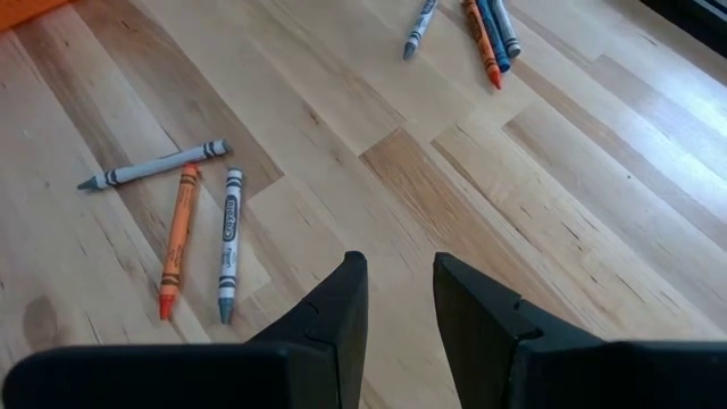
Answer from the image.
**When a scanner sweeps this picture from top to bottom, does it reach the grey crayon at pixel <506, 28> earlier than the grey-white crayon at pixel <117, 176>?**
yes

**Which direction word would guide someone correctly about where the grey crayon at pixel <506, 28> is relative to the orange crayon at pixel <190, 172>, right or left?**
right

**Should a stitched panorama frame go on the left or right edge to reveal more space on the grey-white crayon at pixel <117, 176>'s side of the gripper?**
left

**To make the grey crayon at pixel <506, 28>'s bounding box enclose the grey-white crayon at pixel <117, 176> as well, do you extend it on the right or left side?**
left

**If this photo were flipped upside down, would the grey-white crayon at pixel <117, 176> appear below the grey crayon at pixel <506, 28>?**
no

